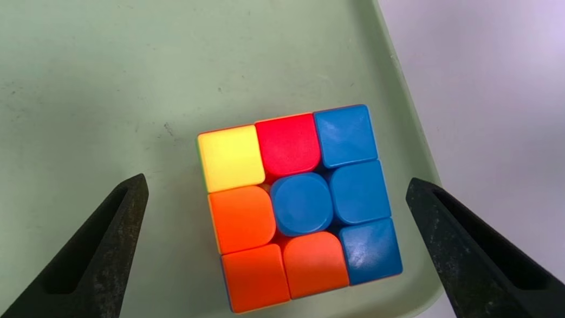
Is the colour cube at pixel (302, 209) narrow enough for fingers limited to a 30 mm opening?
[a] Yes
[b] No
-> [b]
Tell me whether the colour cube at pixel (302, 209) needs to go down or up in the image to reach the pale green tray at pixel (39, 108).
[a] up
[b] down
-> [a]
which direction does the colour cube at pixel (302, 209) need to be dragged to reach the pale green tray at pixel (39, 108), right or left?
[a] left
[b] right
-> [a]
